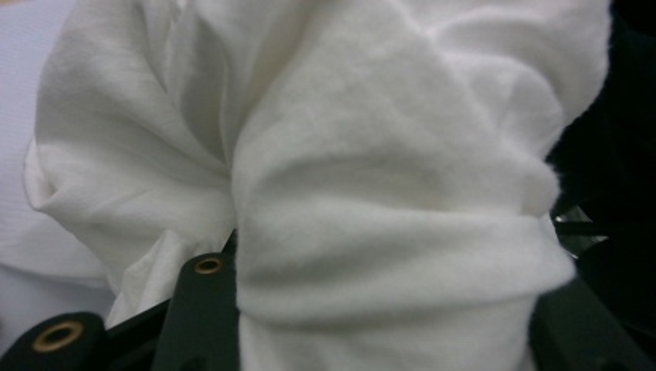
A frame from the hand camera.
Would the spot at pixel (x=31, y=40) be farther from the viewpoint than the spot at pixel (x=16, y=141)?
Yes
Depth-wise, the spot at pixel (x=68, y=282) or the spot at pixel (x=25, y=152): which comes first?
The spot at pixel (x=68, y=282)
From this vantage point, how far off is the spot at pixel (x=19, y=229)? No need to be exact.
25 cm
What's the camera depth reading for the spot at pixel (x=11, y=243)? No need to be exact.
24 cm
Tell me how far into the scene the spot at pixel (x=42, y=241) sits, measured from the camera. No need to be exact.
25 cm
The spot at pixel (x=16, y=141) from the spot at pixel (x=11, y=243), distance? No need to be exact.
10 cm
Give me the direct distance from the spot at pixel (x=25, y=152) to the spot at pixel (x=68, y=282). No need to be exact.
13 cm
